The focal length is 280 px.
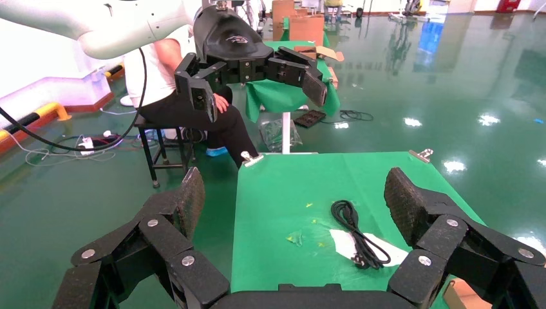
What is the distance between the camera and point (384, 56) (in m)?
4.169

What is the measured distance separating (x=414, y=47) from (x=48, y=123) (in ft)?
16.331

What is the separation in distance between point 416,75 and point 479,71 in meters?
0.875

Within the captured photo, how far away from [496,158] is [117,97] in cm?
362.0

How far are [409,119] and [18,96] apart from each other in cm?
345.6

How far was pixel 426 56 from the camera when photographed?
4197mm

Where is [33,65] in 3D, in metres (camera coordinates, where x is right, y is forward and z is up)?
(-2.065, 2.377, 0.790)

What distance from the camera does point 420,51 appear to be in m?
4.351

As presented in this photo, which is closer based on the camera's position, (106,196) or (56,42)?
(106,196)

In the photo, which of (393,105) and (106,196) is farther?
(393,105)

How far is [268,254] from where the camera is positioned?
590mm

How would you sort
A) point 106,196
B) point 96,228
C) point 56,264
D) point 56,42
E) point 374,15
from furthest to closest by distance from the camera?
1. point 374,15
2. point 56,42
3. point 106,196
4. point 96,228
5. point 56,264

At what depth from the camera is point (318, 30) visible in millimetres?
2451

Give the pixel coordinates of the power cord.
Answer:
[360,235]

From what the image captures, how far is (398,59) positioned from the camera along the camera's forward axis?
406.1 centimetres

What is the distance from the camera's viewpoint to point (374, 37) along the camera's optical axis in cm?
495.0

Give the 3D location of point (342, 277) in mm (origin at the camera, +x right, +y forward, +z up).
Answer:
(133, 547, -234)

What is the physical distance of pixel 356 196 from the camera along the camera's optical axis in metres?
0.743
